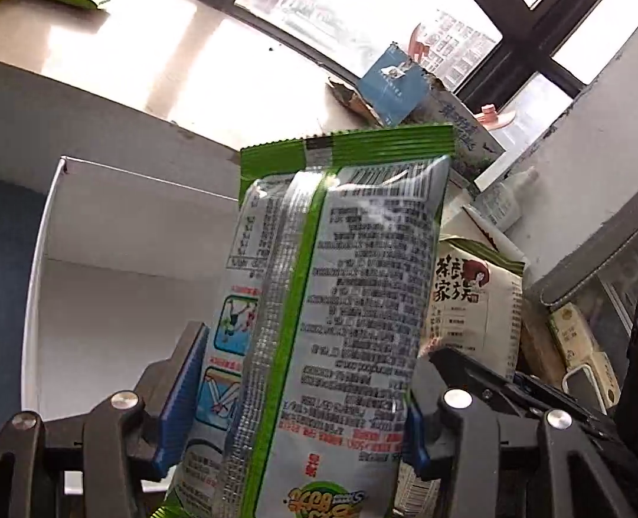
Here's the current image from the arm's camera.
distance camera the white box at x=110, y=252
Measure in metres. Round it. About 0.28 m.
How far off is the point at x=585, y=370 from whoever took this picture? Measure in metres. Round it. About 0.55 m.
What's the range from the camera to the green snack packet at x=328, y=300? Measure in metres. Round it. About 0.09 m.
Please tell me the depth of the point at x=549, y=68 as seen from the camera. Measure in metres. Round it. About 0.76 m.
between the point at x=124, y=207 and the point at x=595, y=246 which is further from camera The point at x=595, y=246.
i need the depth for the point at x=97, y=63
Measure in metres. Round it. About 0.26 m.
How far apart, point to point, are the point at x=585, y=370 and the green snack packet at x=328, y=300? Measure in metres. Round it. About 0.73 m.
